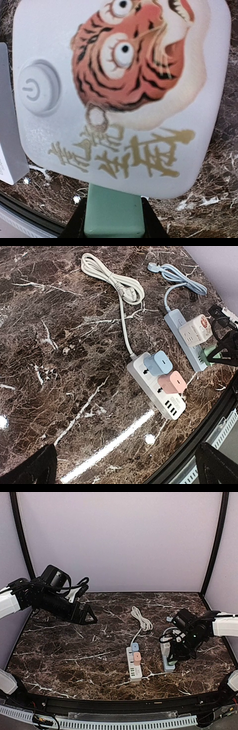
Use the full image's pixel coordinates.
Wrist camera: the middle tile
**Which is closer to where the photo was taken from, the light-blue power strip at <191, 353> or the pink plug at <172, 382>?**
The pink plug

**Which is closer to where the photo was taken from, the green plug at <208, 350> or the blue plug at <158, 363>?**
The blue plug

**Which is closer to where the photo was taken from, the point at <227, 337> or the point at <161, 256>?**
The point at <227, 337>

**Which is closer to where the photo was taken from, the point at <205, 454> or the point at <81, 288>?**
The point at <205, 454>

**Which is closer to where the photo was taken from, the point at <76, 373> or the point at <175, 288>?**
The point at <76, 373>

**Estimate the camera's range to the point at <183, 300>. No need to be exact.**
Approx. 466 mm

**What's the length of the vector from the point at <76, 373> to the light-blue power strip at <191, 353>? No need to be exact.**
Approx. 278 mm

